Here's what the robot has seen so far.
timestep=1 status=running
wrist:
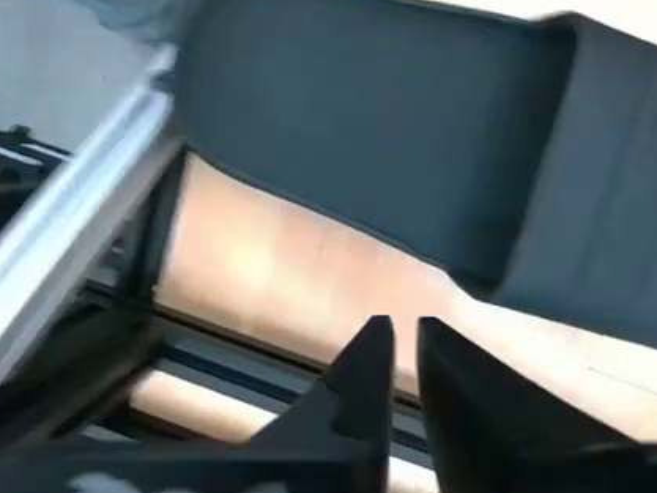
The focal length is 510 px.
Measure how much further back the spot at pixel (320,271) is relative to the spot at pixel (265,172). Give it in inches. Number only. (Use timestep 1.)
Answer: 1.2
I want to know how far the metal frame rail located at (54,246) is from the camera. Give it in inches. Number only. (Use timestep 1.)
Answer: 6.5
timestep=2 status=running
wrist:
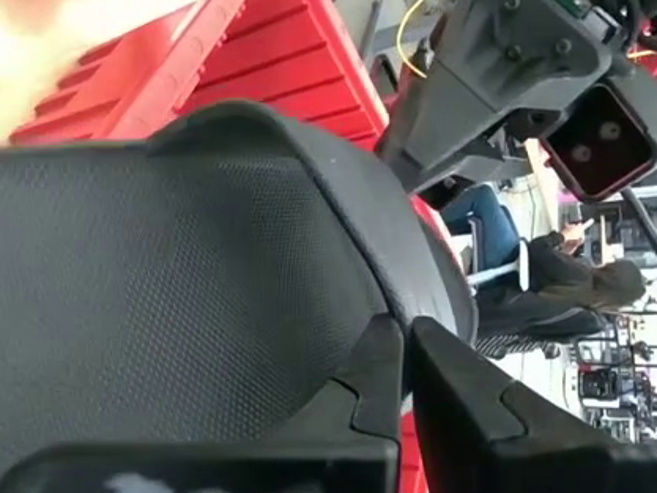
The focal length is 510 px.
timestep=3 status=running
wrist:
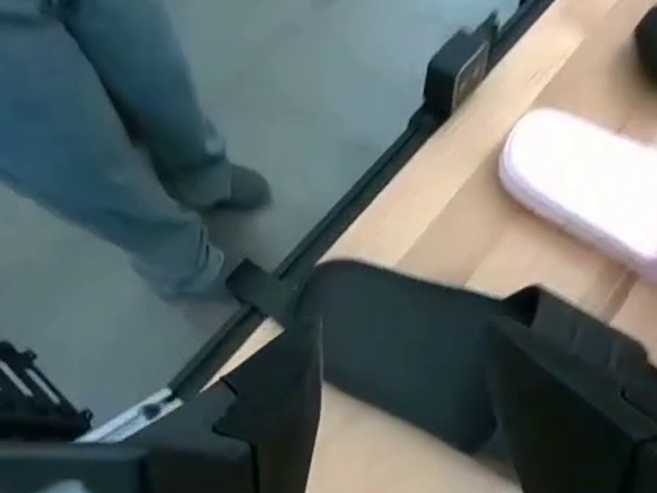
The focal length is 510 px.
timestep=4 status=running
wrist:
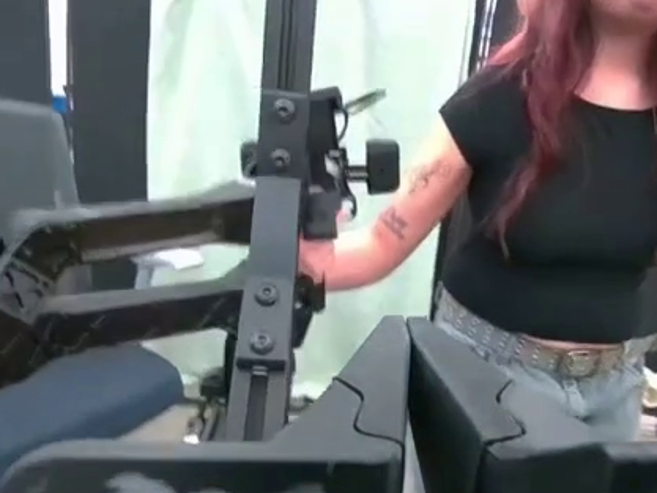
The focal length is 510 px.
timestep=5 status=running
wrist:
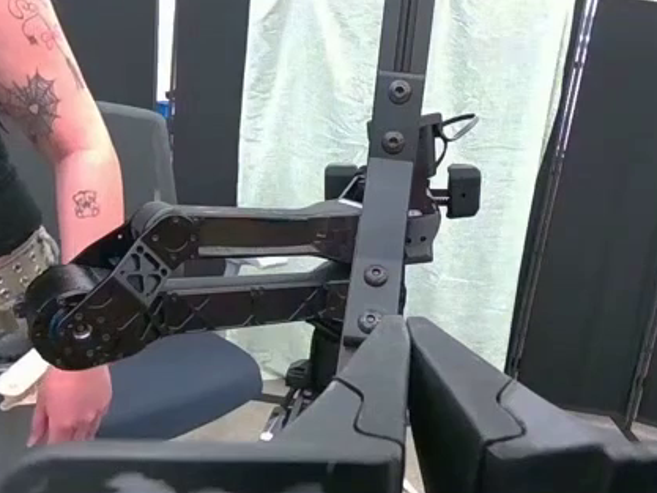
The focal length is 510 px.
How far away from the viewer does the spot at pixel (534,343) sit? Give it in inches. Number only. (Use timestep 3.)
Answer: 3.4
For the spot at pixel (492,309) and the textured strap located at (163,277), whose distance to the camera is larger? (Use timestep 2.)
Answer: spot at pixel (492,309)
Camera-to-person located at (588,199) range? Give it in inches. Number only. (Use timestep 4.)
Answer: 21.8
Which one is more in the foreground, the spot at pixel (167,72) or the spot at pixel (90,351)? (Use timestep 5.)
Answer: spot at pixel (90,351)
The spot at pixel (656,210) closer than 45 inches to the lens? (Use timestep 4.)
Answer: Yes
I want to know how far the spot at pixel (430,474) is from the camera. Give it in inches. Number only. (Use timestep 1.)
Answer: 8.5
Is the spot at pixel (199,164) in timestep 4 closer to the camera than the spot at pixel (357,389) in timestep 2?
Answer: No
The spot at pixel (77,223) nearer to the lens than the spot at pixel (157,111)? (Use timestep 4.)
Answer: Yes
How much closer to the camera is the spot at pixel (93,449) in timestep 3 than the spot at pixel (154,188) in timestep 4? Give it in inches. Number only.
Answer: 90.6
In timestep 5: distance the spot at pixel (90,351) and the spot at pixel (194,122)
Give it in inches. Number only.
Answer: 91.0
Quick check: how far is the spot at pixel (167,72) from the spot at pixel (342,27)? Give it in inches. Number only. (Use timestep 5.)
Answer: 36.3
